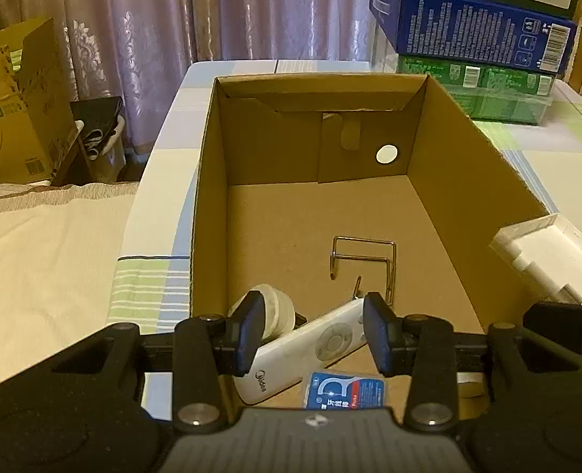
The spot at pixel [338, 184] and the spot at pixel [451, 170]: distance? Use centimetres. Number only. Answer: 13.3
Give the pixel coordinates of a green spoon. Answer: Not in view
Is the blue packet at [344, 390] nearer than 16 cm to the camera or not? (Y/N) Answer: N
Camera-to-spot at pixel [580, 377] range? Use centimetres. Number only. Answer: 6.0
